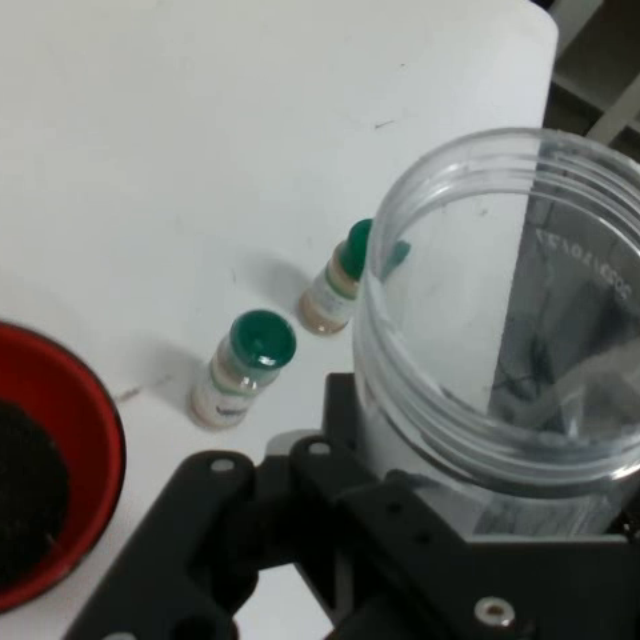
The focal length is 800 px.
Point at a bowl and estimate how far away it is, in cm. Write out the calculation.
Position in the image: (90, 402)
Edges: (21, 327), (21, 604)
Size in the image = 604 - 327 = 277 px
True size: about 14.0 cm
Distance from the camera = focal length * true size / size in the image = 800 * 14.0 / 277 = 40.4 cm
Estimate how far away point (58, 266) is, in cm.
51.5
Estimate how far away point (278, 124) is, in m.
0.636
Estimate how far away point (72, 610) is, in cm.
43.1
